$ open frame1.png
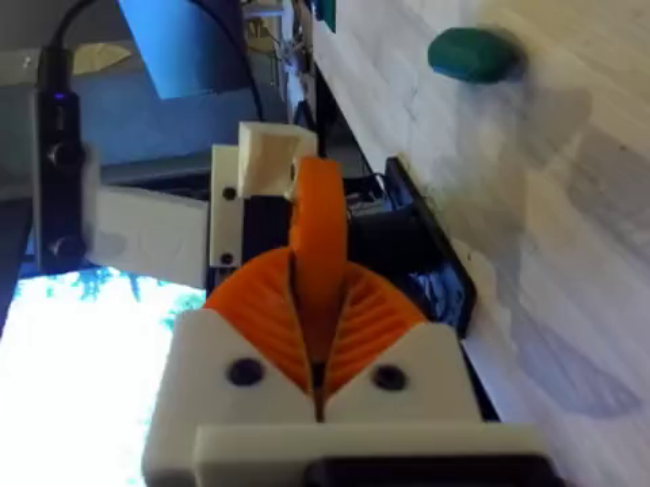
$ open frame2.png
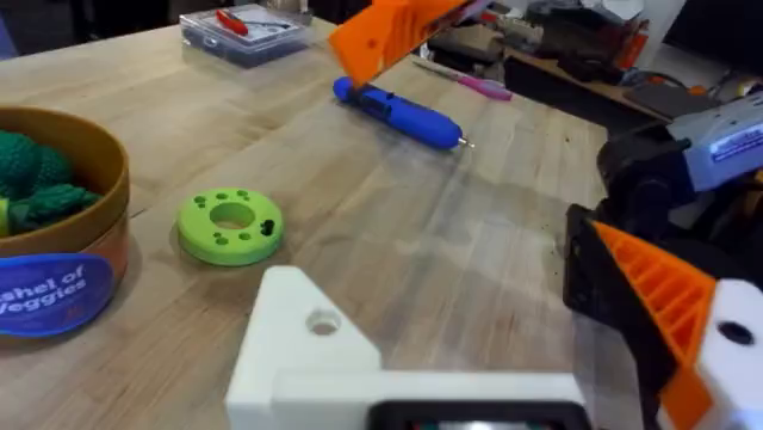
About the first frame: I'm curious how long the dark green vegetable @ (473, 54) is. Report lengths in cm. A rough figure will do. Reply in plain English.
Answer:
About 6 centimetres.
